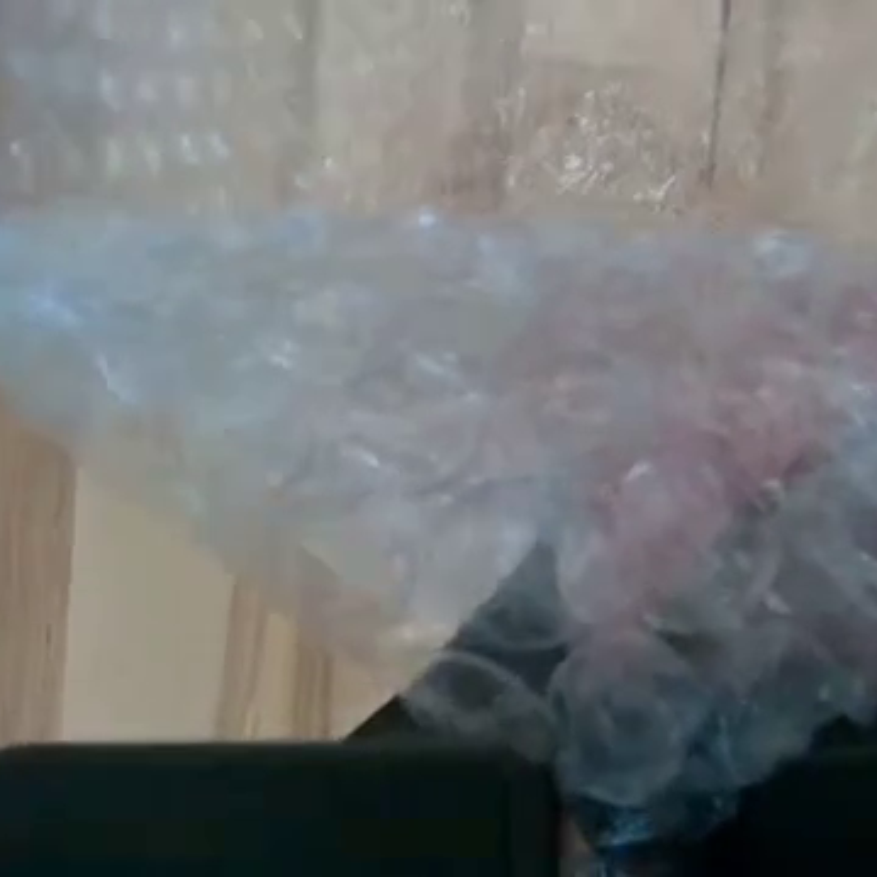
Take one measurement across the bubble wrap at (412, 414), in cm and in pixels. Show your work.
True span ~ 14.4 cm
Endpoints: (290, 611), (619, 81)
Span in the image = sqrt((619 - 290)**2 + (611 - 81)**2) = 624 px
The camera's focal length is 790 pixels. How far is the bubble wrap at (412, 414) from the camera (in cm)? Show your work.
Depth = focal length * true span / span in the image = 790 * 14.4 / 624 = 18.2 cm
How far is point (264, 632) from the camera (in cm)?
18.3
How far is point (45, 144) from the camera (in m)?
0.17
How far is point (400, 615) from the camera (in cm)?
18.5
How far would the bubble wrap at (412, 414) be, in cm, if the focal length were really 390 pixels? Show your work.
Depth = focal length * true span / span in the image = 390 * 14.4 / 624 = 9.0 cm
